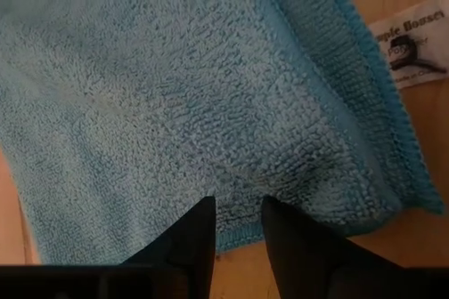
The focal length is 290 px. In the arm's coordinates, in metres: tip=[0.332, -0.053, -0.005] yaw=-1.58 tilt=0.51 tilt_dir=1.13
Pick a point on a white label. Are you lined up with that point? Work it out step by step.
White label: at (425, 48)
Where the gripper would land: (250, 208)
Gap right in the image ~ 0.053 m
Gap up in the image ~ 0.055 m
Image right, in the arm's axes = (cos(yaw), sin(yaw)) = (cos(-1.58), sin(-1.58)) = (-0.009, -1.000)
Image up, in the arm's axes = (-sin(yaw), cos(yaw)) = (1.000, -0.009)
Move = gap right * image right + gap up * image up = 0.053 * (-0.009, -1.000) + 0.055 * (1.000, -0.009) = (0.055, -0.053) m
Goal = tip + move = (0.332, -0.053) + (0.055, -0.053) = (0.387, -0.106) m
Distance to move = sqrt(0.055**2 + (-0.053)**2) = 0.076 m
Lined up (within 0.02 m)? 0.076 >= 0.02, so no
